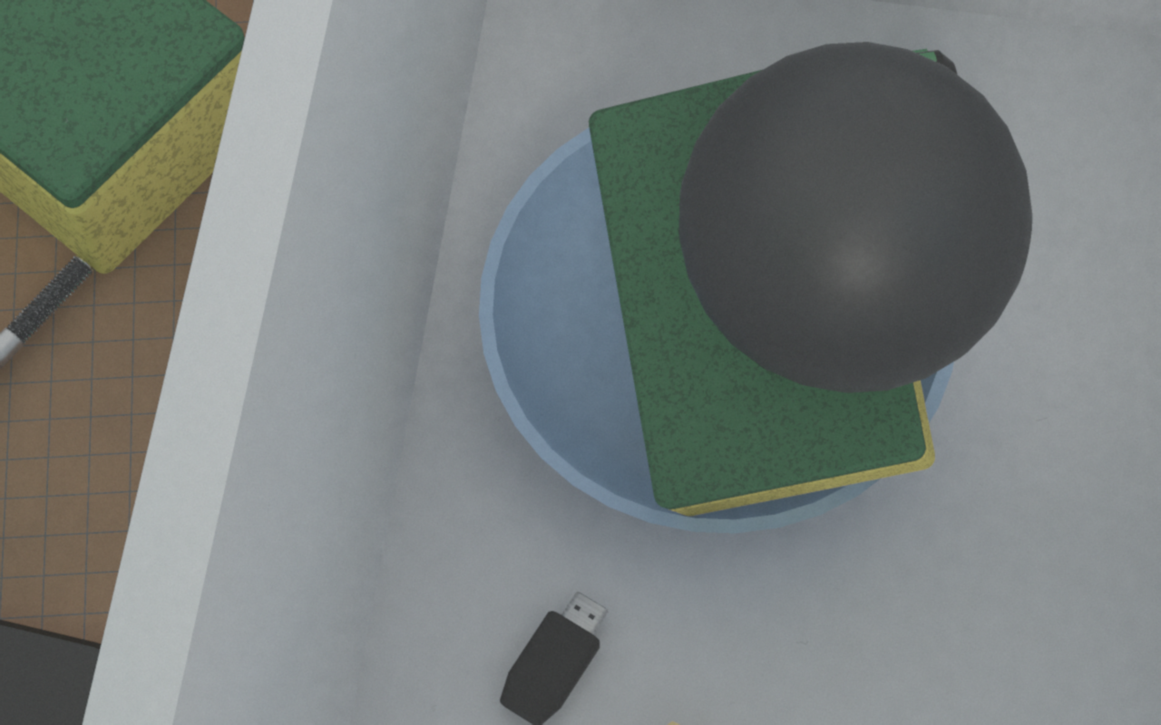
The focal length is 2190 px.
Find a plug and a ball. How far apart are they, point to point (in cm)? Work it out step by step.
Plug: at (553, 661), depth ≈ 46.6 cm
Ball: at (855, 217), depth ≈ 37.6 cm
Offset in the image plane ≈ 10.3 cm
Depth offset = 46.6 - 37.6 = 9.0 cm
Distance = √(offset in the image plane² + depth offset²) = √(10.3² + 9.0²) = 13.7 cm
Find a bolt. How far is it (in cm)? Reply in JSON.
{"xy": [42, 307], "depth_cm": 50.3}
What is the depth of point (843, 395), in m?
0.437
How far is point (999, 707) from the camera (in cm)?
46.9
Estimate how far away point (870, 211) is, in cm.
37.6
